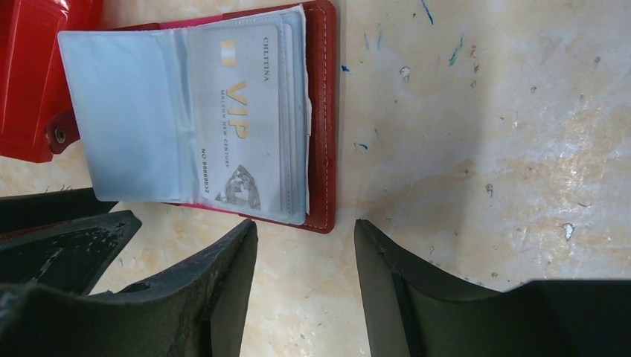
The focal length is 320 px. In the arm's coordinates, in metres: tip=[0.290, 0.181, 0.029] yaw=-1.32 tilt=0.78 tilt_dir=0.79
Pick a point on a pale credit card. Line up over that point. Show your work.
Pale credit card: at (233, 52)
Spot straight below the gripper: (317, 218)
Gap right in the picture: about -0.038 m
Gap up in the picture: about 0.077 m
Picture right, in the arm's axes = (cos(yaw), sin(yaw)) = (cos(-1.32), sin(-1.32)) = (0.248, -0.969)
Picture up, in the arm's axes = (-sin(yaw), cos(yaw)) = (0.969, 0.248)
Move = gap right * picture right + gap up * picture up = -0.038 * (0.248, -0.969) + 0.077 * (0.969, 0.248) = (0.065, 0.056) m
Target = tip + move = (0.290, 0.181) + (0.065, 0.056) = (0.355, 0.237) m
Distance to move = sqrt(0.065^2 + 0.056^2) = 0.086 m
Lined up already (within 0.02 m)? 0.086 >= 0.02, so no
